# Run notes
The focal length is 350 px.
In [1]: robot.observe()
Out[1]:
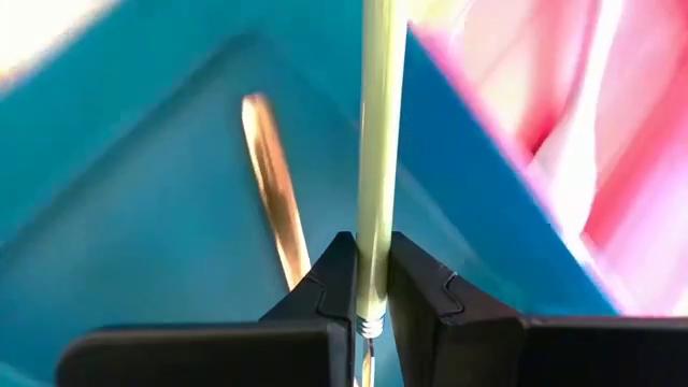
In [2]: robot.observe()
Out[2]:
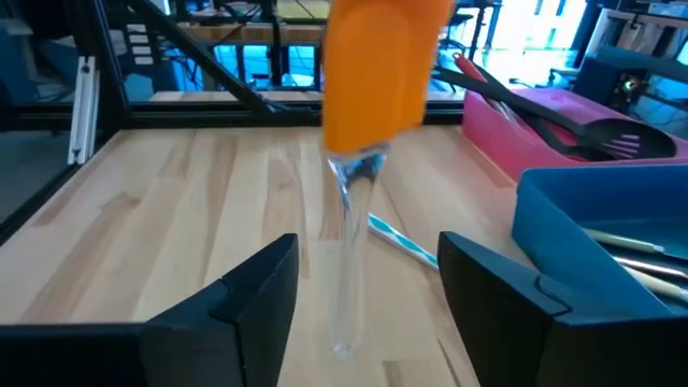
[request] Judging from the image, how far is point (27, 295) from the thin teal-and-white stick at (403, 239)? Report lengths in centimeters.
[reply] 31.1
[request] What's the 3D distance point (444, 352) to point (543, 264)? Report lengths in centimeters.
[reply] 13.1
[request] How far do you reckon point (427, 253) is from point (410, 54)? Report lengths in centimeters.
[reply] 26.3
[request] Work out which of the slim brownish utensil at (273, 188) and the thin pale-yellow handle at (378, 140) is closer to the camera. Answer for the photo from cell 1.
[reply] thin pale-yellow handle
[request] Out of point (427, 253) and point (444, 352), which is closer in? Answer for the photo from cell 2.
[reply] point (444, 352)
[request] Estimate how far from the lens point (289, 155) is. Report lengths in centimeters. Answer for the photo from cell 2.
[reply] 48.8
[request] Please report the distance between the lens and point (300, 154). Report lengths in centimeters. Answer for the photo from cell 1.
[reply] 16.5
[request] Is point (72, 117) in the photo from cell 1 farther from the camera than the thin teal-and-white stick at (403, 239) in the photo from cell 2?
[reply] no
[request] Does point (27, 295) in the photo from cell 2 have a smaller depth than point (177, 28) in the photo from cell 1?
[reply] no
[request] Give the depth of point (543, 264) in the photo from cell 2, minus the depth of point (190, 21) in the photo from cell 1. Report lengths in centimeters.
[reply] 17.4
